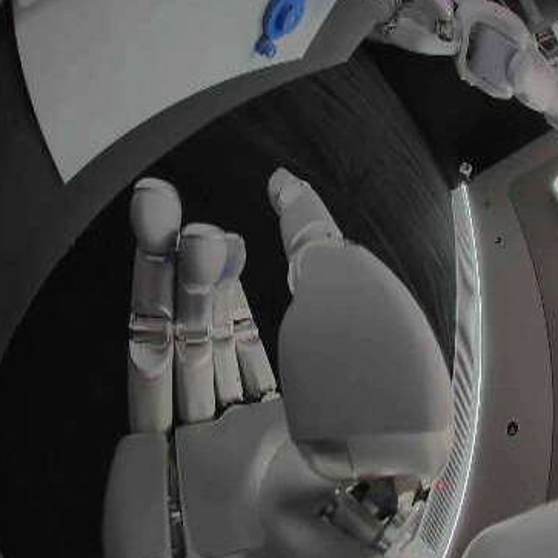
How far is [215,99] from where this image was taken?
22.7 centimetres

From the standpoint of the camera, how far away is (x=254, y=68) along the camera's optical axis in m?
0.221

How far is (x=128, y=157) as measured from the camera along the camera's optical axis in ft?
0.532

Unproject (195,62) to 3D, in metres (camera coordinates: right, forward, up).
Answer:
(-0.076, 0.141, 0.159)

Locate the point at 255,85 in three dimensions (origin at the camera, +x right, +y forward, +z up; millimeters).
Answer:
(-38, 283, 255)

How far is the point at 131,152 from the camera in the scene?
162mm

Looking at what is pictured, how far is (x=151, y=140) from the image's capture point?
17.8 centimetres

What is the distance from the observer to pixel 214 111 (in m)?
0.247

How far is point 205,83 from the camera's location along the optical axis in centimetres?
17.5

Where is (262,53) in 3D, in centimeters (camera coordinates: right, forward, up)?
(-2.0, 18.9, 21.5)

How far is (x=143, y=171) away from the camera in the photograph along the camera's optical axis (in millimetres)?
201

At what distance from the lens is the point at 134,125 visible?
0.134 m
